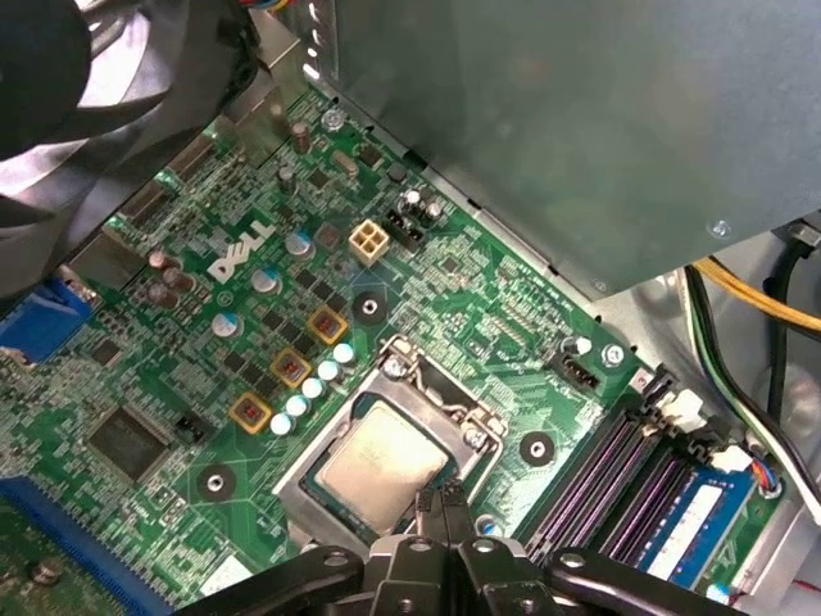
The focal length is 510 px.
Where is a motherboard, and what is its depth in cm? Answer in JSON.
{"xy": [317, 340], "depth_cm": 17.2}
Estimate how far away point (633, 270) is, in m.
0.160
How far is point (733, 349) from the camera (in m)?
0.200
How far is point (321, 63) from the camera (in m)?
0.188
